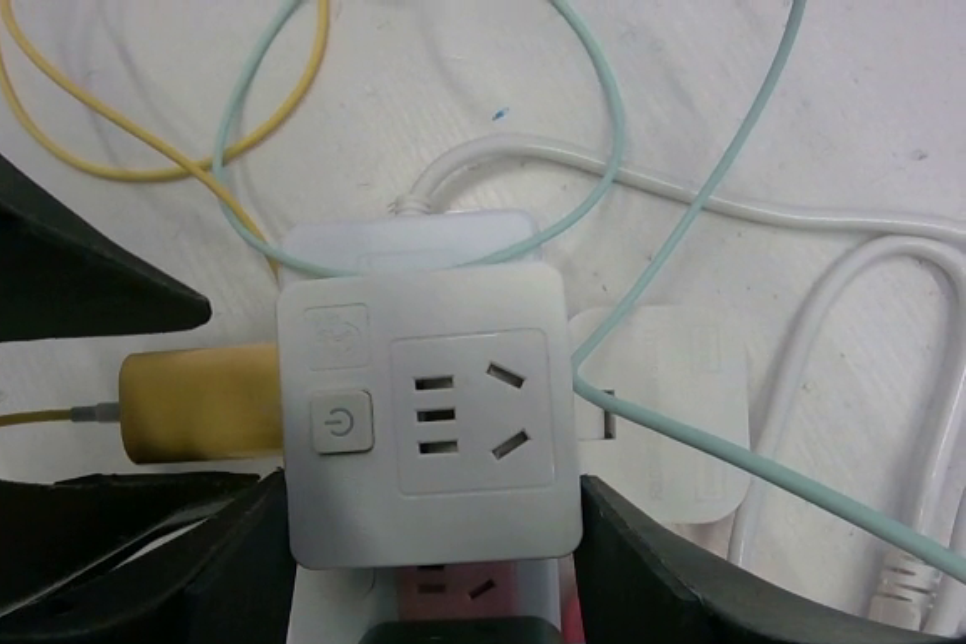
| point-to-point distance the pink outlet at 466,589–the small white square adapter at 436,363 (inches) | 3.2 |
| nearest to cam (the pink outlet|the small white square adapter at 436,363) | small white square adapter |
| the small white square adapter at 436,363 breadth (inches) | 2.3 |
